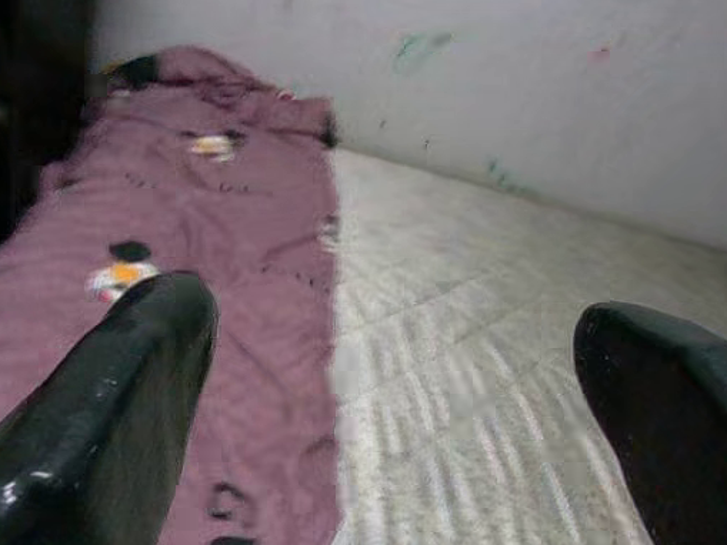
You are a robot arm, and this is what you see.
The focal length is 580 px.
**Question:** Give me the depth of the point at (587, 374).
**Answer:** About 3.9 inches from the camera.

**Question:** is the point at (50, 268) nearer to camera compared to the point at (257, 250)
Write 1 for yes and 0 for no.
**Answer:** 1

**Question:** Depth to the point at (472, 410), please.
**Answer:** Maybe 27.7 inches.

